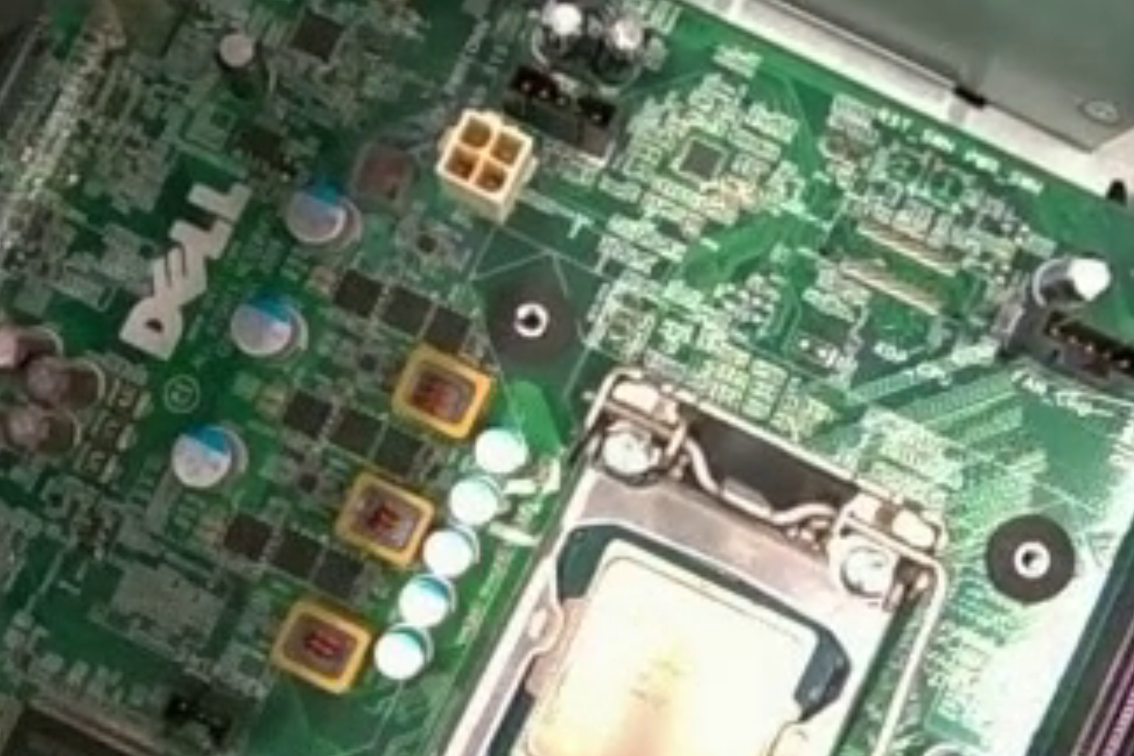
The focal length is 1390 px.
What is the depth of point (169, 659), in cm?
18.9
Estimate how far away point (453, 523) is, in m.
0.185
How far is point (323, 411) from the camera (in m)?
0.190
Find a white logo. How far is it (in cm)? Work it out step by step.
Pixel: (155, 327)
Endpoints: (143, 349), (218, 194)
Size in pixels = sqrt((218 - 143)**2 + (349 - 194)**2) = 172 px
Real size ~ 2.4 cm
Distance = focal length * real size / size in pixels = 1390 * 2.4 / 172 = 19.4 cm
